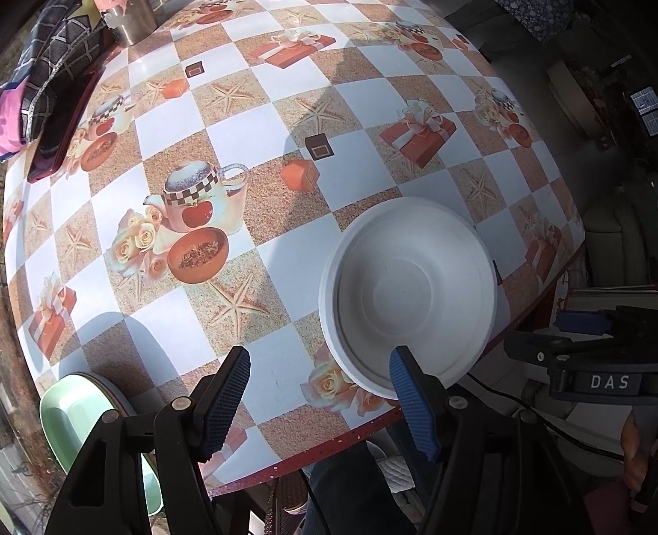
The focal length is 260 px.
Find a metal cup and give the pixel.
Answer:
[128,17]

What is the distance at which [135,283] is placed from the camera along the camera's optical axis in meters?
0.169

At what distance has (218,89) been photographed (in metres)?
0.196

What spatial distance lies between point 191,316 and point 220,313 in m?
0.024

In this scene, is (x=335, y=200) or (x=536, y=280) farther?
(x=536, y=280)

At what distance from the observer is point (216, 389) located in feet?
0.256

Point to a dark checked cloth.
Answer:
(47, 64)

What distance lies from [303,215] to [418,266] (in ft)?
0.326

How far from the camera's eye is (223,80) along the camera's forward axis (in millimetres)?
197

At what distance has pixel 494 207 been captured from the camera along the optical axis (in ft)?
0.772

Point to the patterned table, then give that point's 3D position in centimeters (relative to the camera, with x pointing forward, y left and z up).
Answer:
(282, 120), at (20.3, 3.9, 13.0)

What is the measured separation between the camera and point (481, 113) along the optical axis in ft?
0.824

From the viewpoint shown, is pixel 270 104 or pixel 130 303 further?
pixel 270 104

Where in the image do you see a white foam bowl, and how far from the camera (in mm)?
(411,291), 202 mm

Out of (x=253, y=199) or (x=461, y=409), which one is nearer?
(x=461, y=409)

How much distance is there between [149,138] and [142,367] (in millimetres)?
202

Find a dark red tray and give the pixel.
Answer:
[70,127]

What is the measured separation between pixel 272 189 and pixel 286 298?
3.32 inches

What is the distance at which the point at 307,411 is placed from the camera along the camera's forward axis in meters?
0.183

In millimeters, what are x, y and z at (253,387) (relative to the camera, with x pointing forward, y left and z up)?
(179, 57, -91)

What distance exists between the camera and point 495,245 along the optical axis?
0.230 m

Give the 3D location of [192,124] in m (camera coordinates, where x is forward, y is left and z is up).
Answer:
(0.189, 0.120, 0.131)
